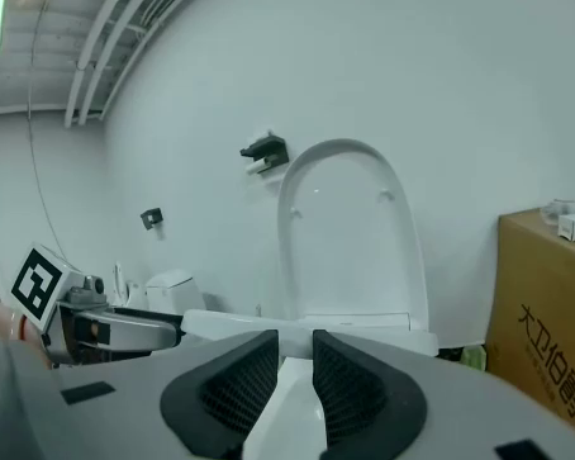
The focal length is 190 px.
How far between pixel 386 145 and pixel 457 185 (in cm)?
27.6

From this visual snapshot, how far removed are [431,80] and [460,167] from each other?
310 millimetres

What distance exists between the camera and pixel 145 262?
1643 millimetres

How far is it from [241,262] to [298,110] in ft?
2.55

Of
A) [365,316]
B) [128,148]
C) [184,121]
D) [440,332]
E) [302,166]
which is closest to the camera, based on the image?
[365,316]

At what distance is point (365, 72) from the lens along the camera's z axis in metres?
0.55

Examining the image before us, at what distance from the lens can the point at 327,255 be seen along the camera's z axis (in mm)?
525

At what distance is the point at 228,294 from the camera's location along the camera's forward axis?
1128mm

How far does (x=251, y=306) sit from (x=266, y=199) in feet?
2.04

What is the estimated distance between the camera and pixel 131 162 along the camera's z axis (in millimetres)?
1400

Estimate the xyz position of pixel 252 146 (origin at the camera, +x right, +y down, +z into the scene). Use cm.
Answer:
(-13.8, -33.1, 72.4)

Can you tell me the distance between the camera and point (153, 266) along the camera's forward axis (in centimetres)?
155.0

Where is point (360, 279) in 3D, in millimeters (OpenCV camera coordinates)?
(195, 132, 483)

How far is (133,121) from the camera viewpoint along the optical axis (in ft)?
4.22

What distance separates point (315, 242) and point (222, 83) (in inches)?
36.60

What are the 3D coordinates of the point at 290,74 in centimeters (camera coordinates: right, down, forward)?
(0.9, -63.9, 66.8)

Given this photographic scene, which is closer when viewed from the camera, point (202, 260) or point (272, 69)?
point (272, 69)

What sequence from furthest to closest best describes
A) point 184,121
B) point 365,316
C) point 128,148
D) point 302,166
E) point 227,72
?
1. point 128,148
2. point 184,121
3. point 227,72
4. point 302,166
5. point 365,316

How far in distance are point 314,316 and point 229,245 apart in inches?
25.33

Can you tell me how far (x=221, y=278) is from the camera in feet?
3.68

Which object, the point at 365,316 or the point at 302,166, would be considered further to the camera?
the point at 302,166

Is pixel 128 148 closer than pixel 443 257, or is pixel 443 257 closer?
pixel 443 257

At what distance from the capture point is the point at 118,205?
169.9 centimetres
